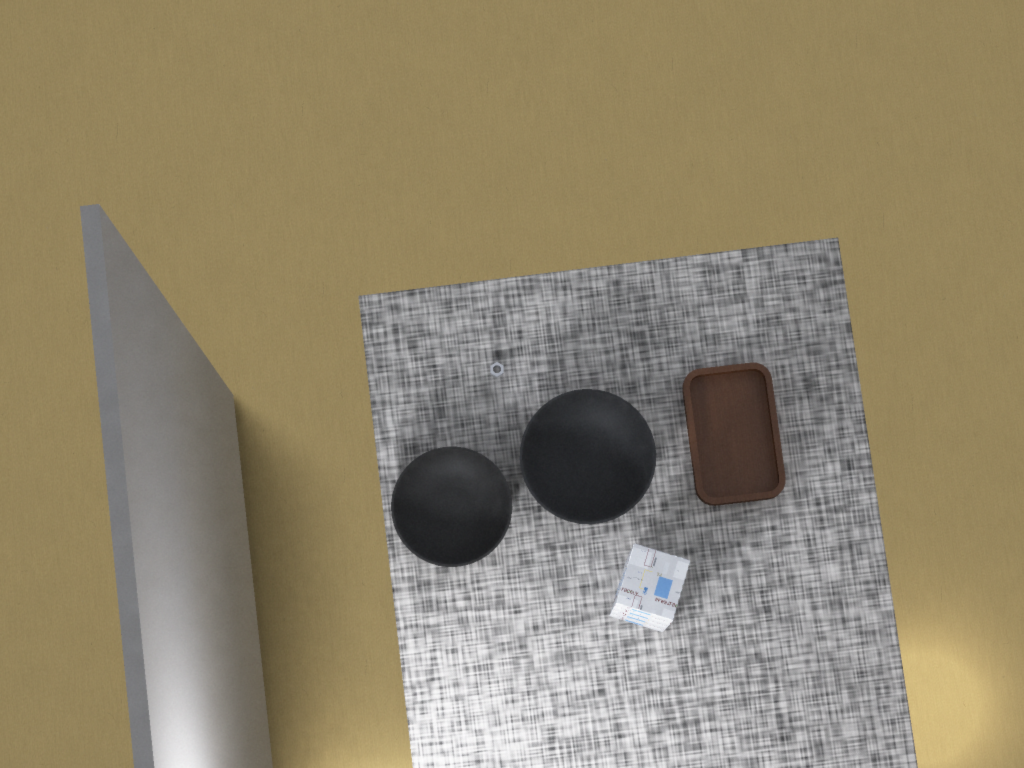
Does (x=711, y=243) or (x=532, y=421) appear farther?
(x=711, y=243)

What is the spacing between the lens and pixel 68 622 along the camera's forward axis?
3.63 m

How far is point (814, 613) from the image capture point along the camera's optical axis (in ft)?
9.77

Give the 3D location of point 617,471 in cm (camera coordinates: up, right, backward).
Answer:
(-10.9, 13.1, -300.2)

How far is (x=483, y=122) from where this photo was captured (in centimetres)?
375.9

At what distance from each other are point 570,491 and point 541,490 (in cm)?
4.1

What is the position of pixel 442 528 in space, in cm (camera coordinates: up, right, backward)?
(-17.9, -8.6, -299.1)

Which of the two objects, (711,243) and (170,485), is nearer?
(170,485)

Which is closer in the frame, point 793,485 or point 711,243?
point 793,485

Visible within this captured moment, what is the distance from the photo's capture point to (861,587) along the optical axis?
298.3 centimetres

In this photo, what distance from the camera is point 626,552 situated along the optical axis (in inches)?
117.73

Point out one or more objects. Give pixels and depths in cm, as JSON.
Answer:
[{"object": "box", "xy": [650, 588], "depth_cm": 278.2}, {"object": "bowl", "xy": [587, 456], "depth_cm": 300.6}]

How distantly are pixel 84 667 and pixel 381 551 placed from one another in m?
0.48

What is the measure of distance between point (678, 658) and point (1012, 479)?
910mm

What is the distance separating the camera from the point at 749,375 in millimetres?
3024

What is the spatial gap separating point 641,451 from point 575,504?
0.10m

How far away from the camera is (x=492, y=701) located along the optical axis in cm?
296.0

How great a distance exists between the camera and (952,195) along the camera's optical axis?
12.265 ft
